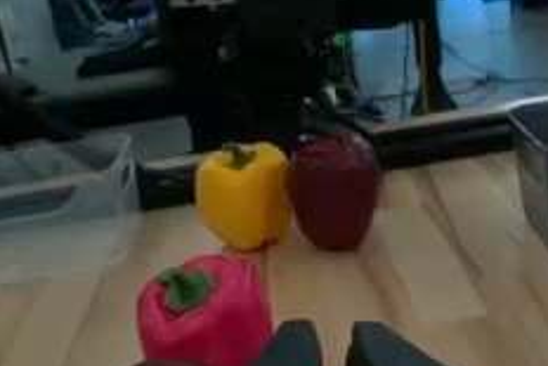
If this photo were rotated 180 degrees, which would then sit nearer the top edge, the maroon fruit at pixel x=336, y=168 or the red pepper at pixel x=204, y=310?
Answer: The red pepper
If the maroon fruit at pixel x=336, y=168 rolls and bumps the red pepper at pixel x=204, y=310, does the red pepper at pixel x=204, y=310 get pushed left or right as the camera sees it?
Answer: Left
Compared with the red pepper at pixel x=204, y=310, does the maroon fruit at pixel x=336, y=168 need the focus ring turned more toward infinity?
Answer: Yes
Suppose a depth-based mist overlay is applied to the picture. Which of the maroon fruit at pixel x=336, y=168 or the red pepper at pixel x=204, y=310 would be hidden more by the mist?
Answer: The maroon fruit
